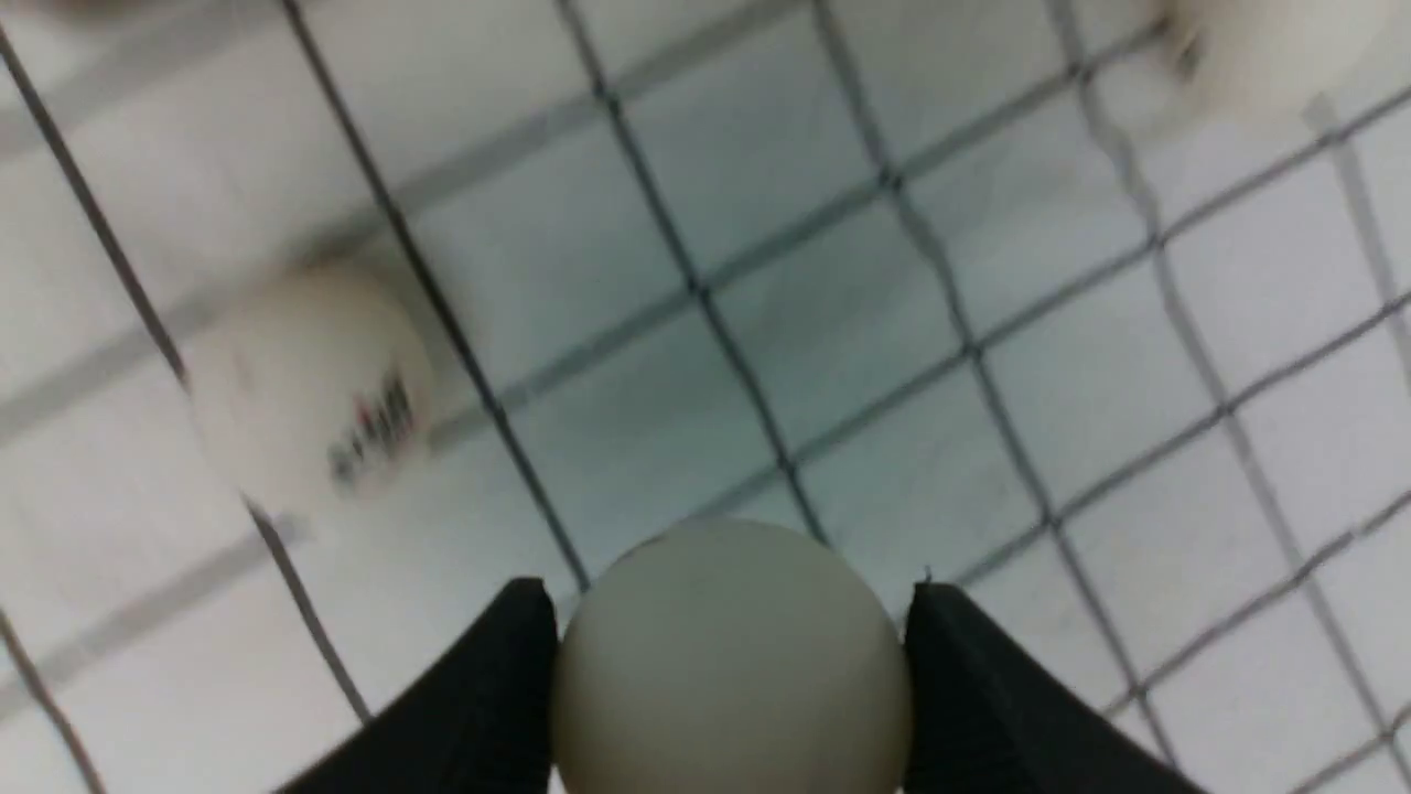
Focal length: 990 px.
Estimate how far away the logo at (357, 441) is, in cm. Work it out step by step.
Real span ≈ 1.8 cm
Opposite edges: (330, 463), (409, 402)
Span in the image = sqrt((409 - 330)^2 + (463 - 402)^2) = 100 px
Depth = focal length * real span / span in the image = 990 * 1.8 / 100 = 17.8 cm
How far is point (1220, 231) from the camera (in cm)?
23.6
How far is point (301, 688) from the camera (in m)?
0.19
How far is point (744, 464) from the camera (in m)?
0.21
